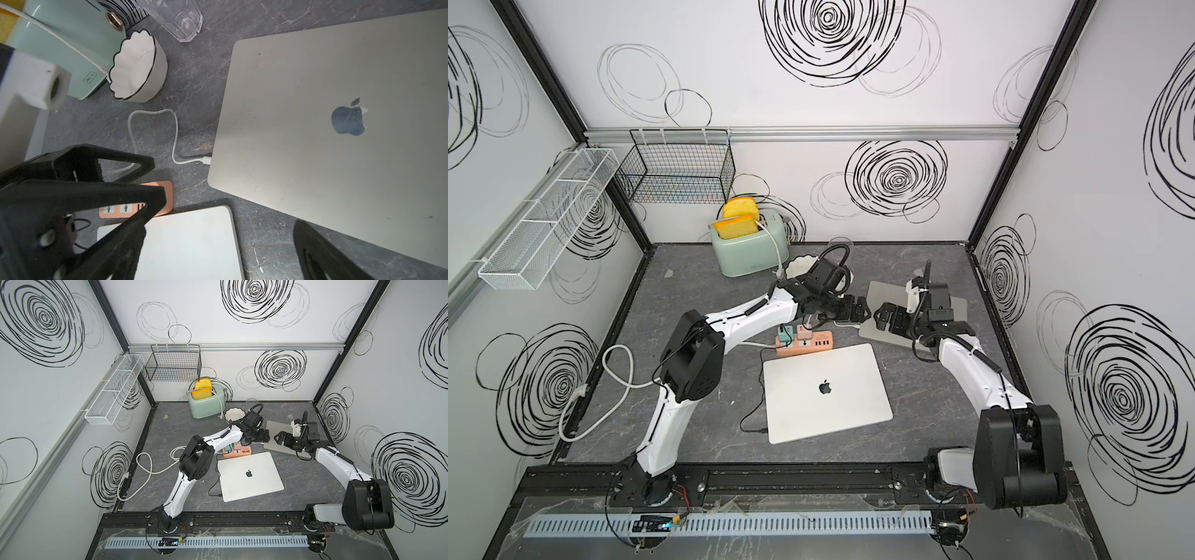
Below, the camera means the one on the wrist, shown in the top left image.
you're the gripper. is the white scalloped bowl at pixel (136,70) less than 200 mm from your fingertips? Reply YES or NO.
NO

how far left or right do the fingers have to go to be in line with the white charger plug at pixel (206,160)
2.2 cm left

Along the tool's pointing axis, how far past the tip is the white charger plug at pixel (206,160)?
13.6 cm

